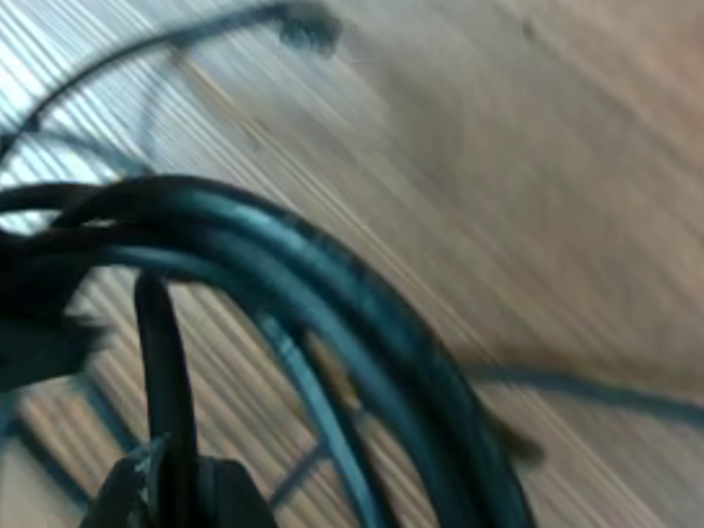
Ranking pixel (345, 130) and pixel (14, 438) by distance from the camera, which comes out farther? Pixel (14, 438)
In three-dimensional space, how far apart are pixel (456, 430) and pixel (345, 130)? 187 millimetres
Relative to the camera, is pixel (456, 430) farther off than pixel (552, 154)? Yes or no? No
